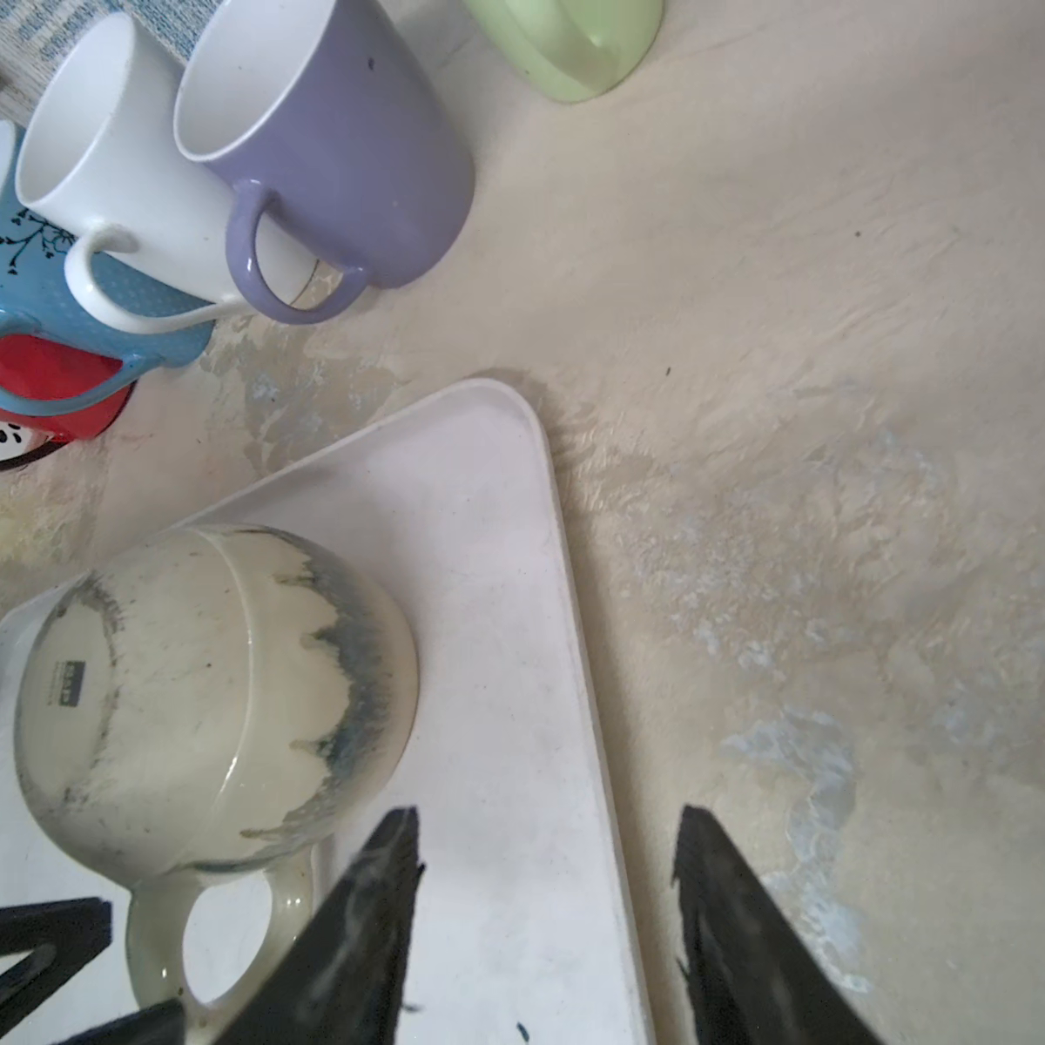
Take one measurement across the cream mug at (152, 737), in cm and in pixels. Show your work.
Physical size ≈ 9.5 cm
Endpoints: (26, 666), (326, 835)
Size in the image = √((326 − 26)² + (835 − 666)²) = 344 px
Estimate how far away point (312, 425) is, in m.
0.280
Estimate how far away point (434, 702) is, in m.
0.205
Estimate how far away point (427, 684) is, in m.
0.209
